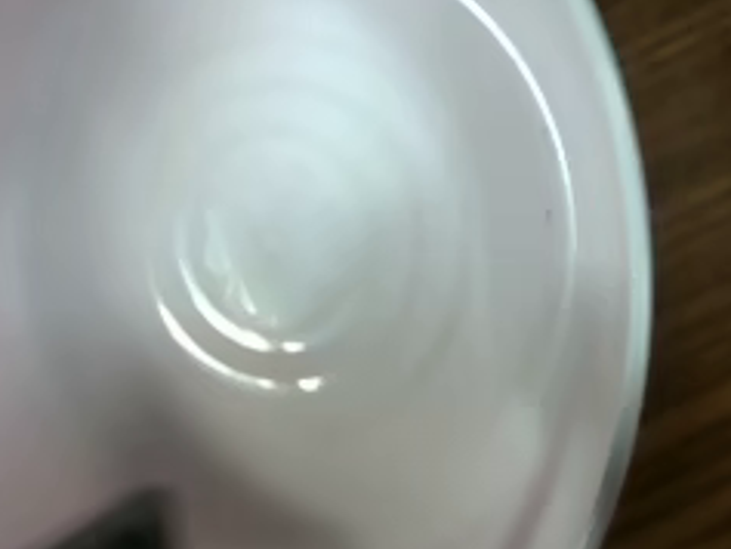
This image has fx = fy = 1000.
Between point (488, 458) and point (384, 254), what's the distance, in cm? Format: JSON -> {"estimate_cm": 3.1}
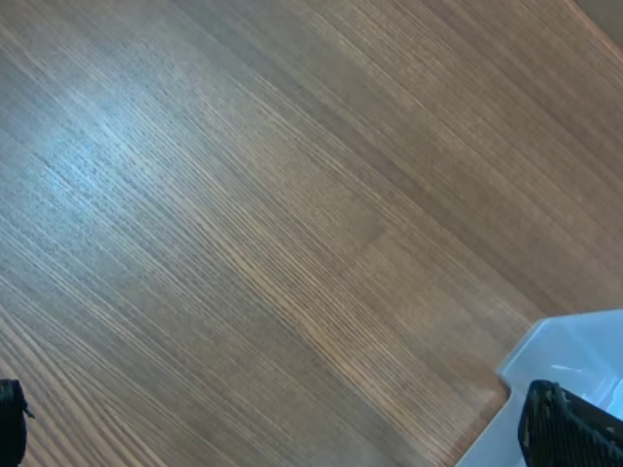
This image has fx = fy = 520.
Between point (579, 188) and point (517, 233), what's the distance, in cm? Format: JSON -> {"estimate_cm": 7.2}
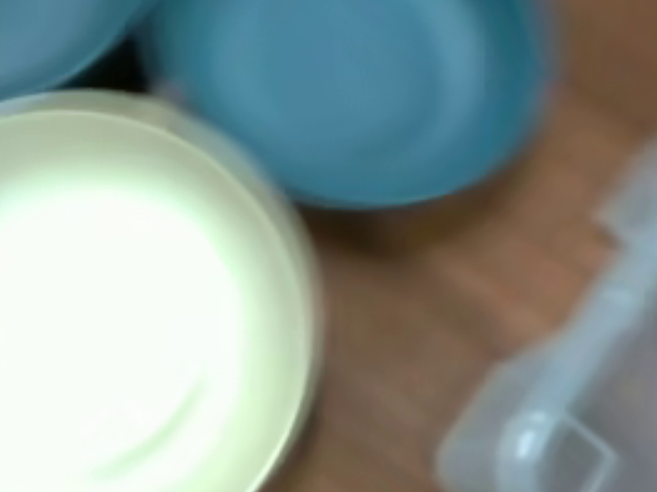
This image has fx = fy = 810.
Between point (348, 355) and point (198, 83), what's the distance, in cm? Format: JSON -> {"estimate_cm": 15.6}
